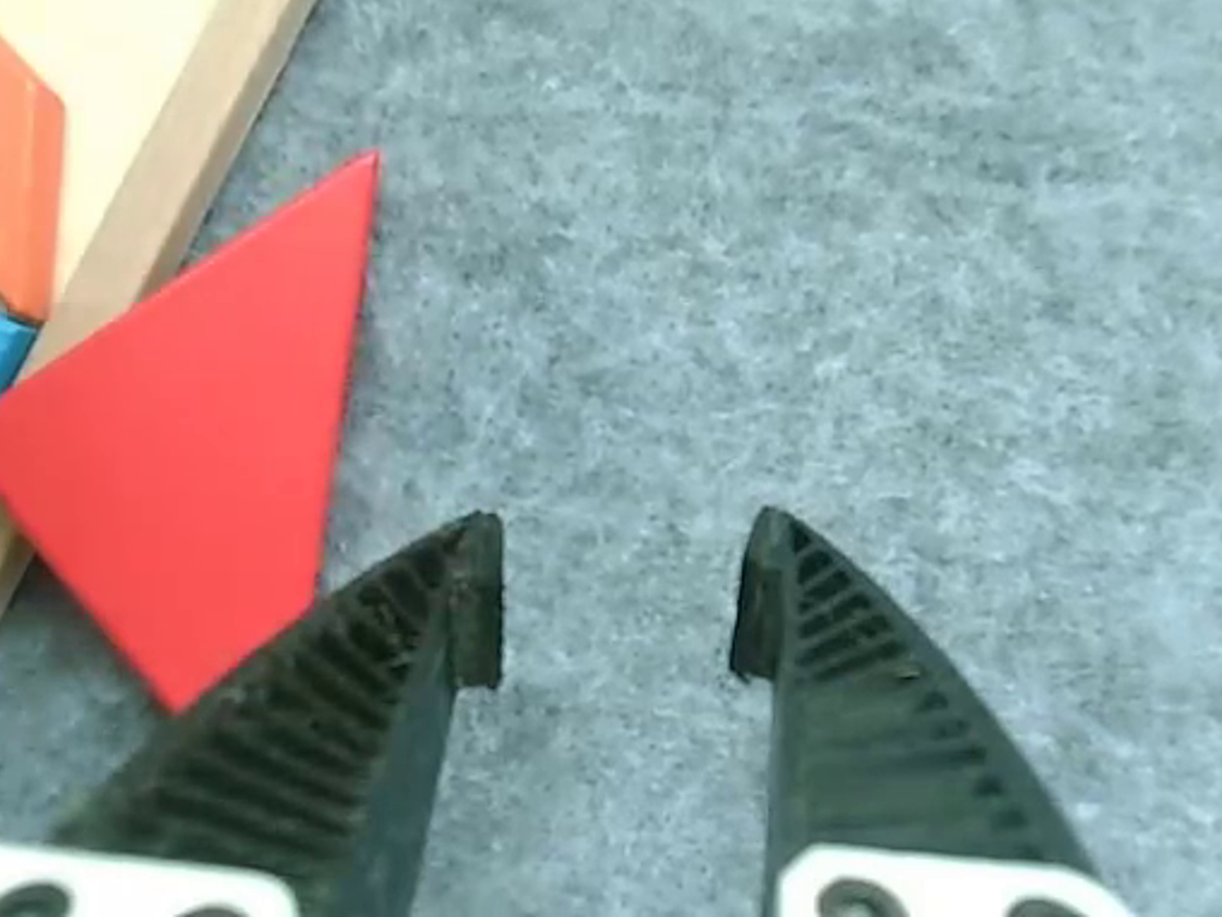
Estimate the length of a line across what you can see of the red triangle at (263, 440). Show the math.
Actual size: about 3.8 cm
Endpoints: (158, 291), (323, 524)
Size in pixels = sqrt((323 - 158)^2 + (524 - 291)^2) = 286 px
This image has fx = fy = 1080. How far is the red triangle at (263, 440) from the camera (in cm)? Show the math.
Distance from the camera = focal length * actual size / size in pixels = 1080 * 3.8 / 286 = 14.3 cm
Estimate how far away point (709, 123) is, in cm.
16.5
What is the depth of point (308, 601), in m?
0.146
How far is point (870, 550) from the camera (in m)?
0.156
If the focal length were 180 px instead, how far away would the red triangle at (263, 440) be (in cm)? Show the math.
Distance from the camera = focal length * actual size / size in pixels = 180 * 3.8 / 286 = 2.4 cm
